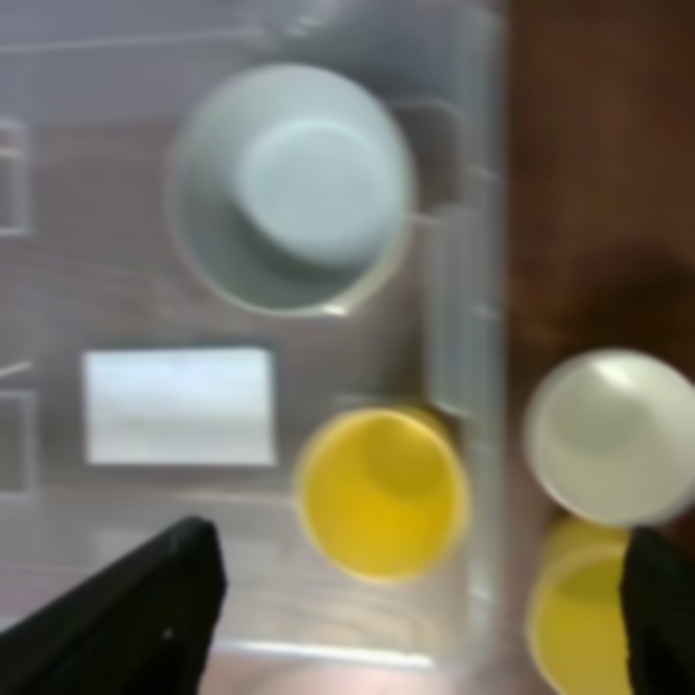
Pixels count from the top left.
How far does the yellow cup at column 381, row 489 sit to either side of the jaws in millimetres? left: 20
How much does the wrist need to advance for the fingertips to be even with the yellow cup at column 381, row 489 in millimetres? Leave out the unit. 222
